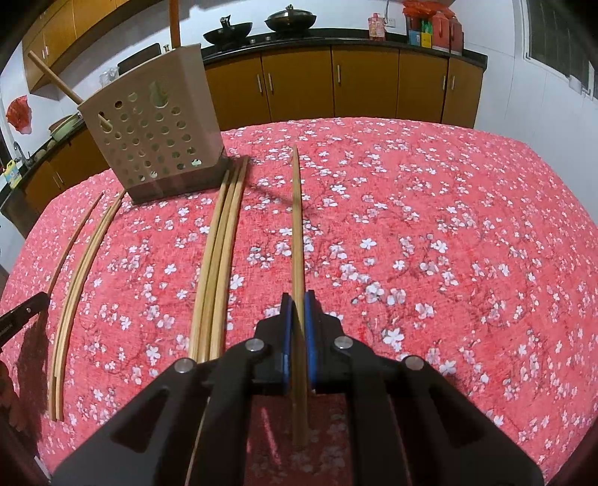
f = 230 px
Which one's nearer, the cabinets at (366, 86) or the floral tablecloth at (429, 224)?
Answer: The floral tablecloth
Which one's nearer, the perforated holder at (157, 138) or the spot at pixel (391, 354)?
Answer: The spot at pixel (391, 354)
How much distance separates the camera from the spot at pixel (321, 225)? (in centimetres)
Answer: Roughly 16.9 cm
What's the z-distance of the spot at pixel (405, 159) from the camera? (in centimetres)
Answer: Roughly 22.5 cm
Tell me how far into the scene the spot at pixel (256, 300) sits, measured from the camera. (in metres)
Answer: Roughly 0.135 m
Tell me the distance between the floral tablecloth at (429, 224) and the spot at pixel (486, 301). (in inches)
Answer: Roughly 3.0 in
